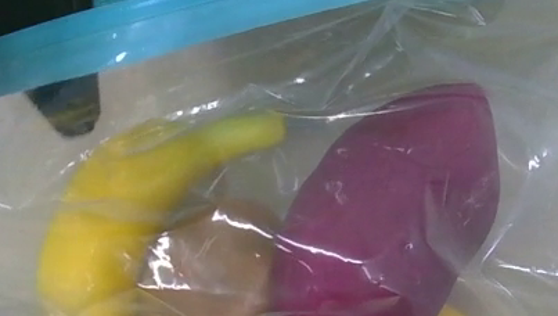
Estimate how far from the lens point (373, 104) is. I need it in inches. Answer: 9.2in
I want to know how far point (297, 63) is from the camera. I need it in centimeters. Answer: 23.7cm
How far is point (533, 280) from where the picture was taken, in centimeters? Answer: 21.2cm
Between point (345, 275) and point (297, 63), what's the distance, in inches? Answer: 3.7in
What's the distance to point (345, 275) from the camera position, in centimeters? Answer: 17.7cm
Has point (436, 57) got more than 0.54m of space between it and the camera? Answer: No
